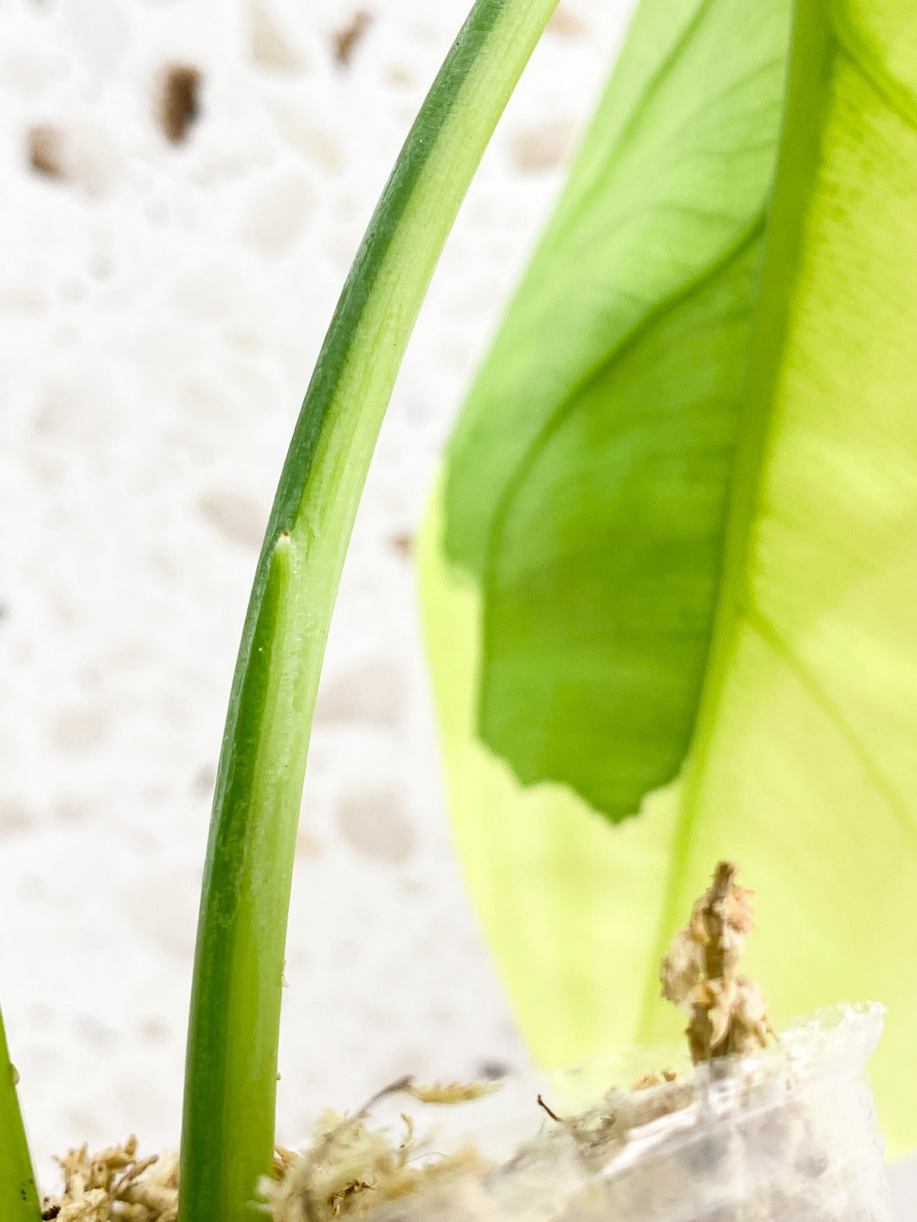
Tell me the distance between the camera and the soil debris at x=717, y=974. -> 5.5 inches
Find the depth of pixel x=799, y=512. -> 8.1 inches
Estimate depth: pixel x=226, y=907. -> 5.6 inches
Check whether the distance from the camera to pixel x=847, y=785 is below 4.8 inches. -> no
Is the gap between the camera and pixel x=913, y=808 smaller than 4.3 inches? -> no
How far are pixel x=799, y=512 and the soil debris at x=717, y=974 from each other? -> 3.4 inches
